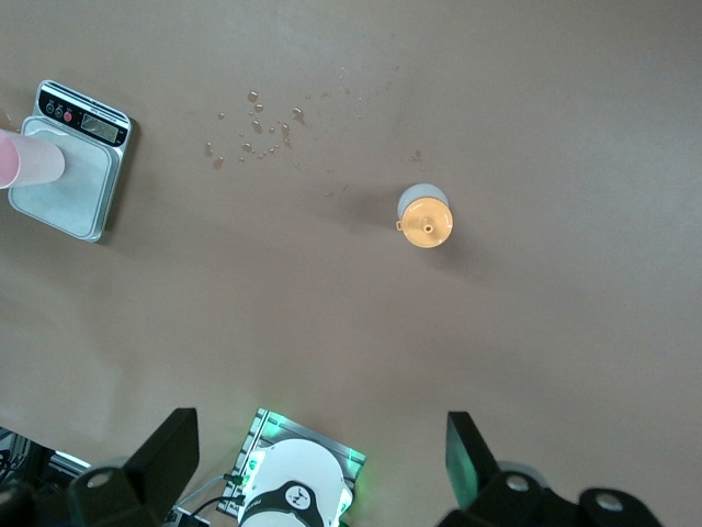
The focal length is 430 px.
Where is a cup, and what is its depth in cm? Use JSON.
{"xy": [30, 159], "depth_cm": 54.0}
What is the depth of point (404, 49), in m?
0.555
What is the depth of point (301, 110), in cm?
58.8
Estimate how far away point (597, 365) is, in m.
0.616
